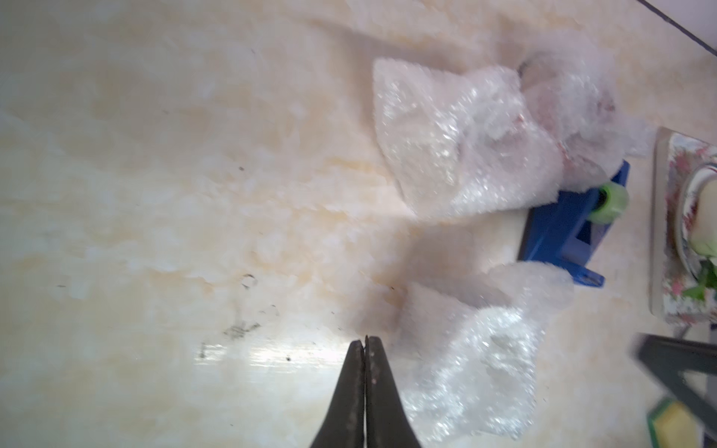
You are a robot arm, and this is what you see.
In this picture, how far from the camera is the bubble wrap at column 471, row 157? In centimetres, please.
19.7 centimetres
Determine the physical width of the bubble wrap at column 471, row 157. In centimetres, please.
14.2 centimetres
